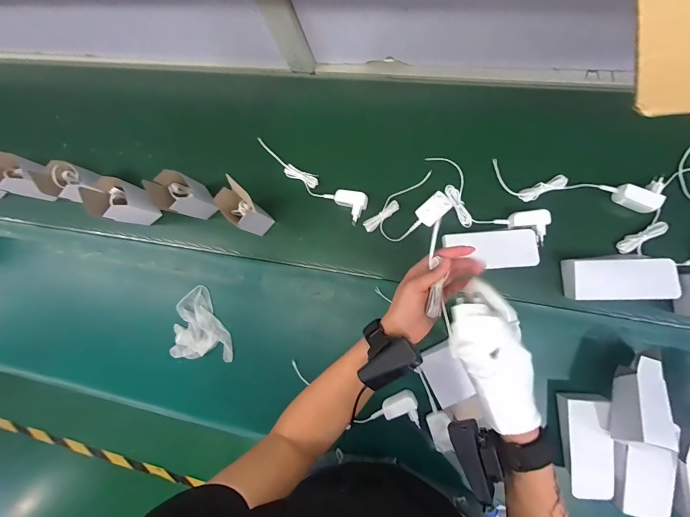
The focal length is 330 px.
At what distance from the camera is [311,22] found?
22.53 inches

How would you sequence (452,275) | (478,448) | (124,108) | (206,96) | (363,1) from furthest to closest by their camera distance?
(206,96), (124,108), (363,1), (452,275), (478,448)

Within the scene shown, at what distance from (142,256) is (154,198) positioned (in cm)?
21.3

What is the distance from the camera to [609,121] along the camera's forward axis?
0.527 m

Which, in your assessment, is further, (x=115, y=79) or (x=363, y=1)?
(x=115, y=79)

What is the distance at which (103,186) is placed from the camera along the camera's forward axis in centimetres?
65.3

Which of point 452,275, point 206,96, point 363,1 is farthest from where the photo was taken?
point 206,96

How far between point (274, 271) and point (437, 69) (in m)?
0.500

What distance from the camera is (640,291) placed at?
49.3 centimetres

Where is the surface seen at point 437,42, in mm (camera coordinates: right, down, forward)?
(160, -374, 562)

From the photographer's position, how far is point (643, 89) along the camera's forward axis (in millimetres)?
166

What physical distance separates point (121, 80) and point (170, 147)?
0.179 m

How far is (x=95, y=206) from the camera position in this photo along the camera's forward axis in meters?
0.624

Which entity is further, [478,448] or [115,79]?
[115,79]

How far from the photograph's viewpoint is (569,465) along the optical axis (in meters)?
0.507

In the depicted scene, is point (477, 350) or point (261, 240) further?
point (261, 240)

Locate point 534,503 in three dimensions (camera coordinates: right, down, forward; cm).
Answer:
(18.1, 23.5, 31.1)

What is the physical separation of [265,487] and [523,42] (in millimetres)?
700

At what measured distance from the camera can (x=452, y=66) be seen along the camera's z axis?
58.6cm

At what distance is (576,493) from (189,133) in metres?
1.138

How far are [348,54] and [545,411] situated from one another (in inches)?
29.31

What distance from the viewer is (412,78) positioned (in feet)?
2.053

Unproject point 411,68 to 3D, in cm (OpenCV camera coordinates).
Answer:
(12.8, -36.8, 62.9)
